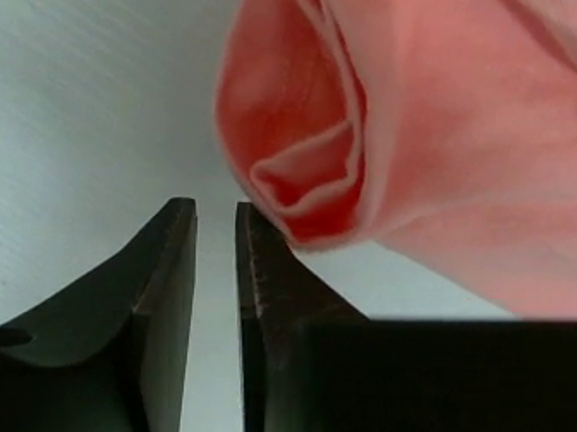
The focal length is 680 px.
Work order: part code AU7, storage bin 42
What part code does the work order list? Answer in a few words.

AU7

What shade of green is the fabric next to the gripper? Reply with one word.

Pink

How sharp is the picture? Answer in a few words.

Soft and somewhat blurry

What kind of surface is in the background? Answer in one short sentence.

It is a plain, pale grey surface.

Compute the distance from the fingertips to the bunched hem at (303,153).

It measures 2.4 centimetres.

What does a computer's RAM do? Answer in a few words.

Holds data in active use

